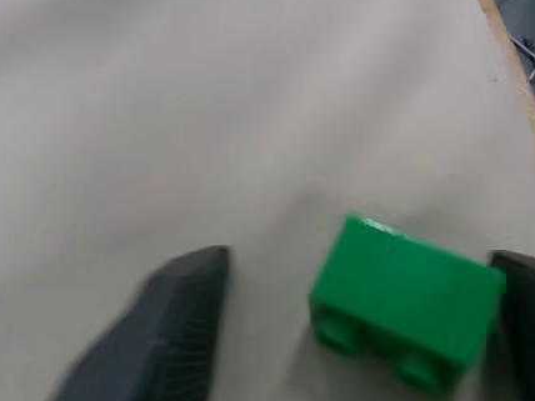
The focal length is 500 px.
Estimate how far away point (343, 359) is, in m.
0.09
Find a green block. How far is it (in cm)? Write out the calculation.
Position in the image: (396, 296)
Edges: (321, 271), (483, 339)
Size in pixels = √((483 − 321)² + (339 − 271)²) = 176 px
Actual size ≈ 2.9 cm
Distance = focal length × actual size ÷ size in pixels = 500 × 2.9 ÷ 176 = 8.2 cm
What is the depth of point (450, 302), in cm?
8.1
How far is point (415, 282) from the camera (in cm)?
8.5
